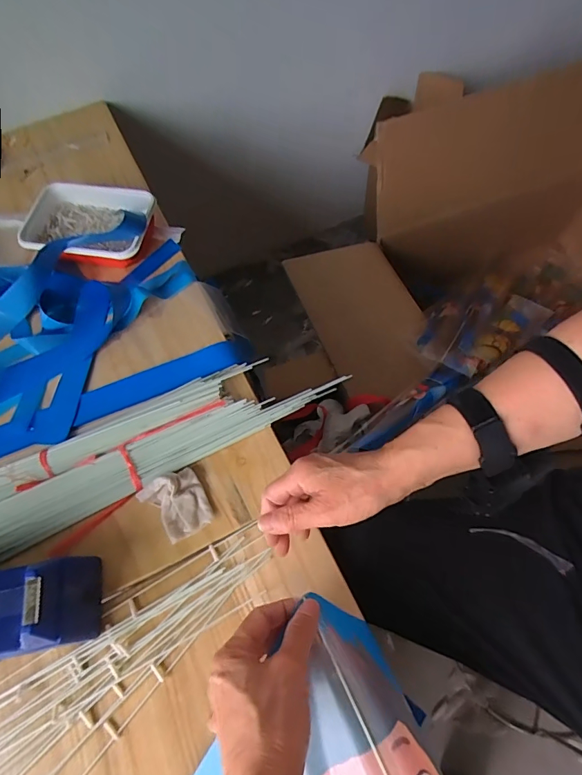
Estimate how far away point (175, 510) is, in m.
0.414
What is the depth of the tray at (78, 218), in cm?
57.0
